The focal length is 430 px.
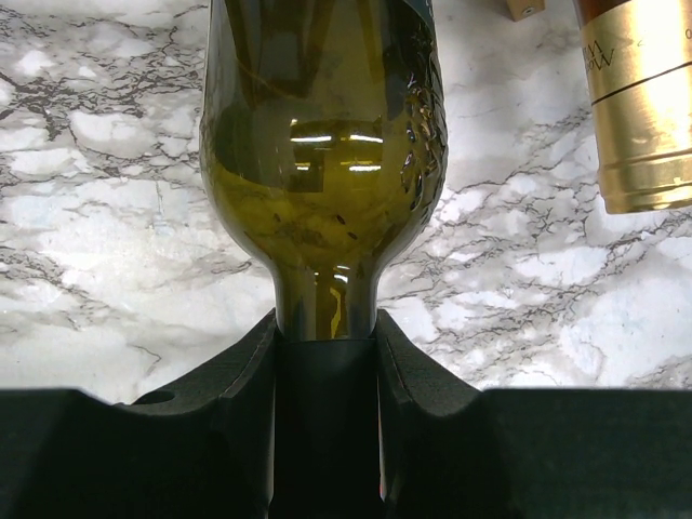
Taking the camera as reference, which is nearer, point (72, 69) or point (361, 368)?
point (361, 368)

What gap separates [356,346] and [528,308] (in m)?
0.198

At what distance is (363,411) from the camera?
4.42 inches

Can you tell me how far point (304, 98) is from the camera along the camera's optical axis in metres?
0.101

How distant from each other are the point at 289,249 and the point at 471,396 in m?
0.057

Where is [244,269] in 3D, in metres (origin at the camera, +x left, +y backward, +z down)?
(0.057, -0.230, 0.003)

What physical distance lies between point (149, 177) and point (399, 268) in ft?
0.480

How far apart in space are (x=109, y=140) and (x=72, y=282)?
75 millimetres

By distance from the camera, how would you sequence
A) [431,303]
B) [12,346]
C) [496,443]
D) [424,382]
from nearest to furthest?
[496,443] → [424,382] → [12,346] → [431,303]

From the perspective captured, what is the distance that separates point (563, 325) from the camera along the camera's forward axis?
282 mm

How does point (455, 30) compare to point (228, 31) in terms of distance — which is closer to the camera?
point (228, 31)

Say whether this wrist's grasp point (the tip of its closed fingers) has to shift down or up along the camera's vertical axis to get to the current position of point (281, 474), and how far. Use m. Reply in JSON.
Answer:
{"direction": "down", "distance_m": 0.038}

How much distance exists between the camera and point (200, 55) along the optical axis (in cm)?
22.9

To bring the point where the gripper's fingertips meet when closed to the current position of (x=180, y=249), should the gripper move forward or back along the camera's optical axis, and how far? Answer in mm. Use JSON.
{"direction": "forward", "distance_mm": 73}

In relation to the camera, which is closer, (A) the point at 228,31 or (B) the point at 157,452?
(B) the point at 157,452

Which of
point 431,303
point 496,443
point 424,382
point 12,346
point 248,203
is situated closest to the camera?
point 496,443

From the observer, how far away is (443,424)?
0.045 m

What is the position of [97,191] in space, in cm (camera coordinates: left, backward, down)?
(12.8, -21.3, -3.7)

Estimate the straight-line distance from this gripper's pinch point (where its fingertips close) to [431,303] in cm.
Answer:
12.3

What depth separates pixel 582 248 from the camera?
0.289m

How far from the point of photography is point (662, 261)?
30.8cm

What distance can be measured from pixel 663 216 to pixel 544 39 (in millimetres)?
156

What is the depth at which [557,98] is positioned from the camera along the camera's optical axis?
0.951ft

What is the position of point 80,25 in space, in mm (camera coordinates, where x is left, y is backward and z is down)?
(138, -214, -123)

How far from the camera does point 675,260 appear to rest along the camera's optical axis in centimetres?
31.1

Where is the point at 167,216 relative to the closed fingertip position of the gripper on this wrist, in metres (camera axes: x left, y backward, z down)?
(0.089, -0.072, -0.044)

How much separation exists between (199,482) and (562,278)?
0.909 ft
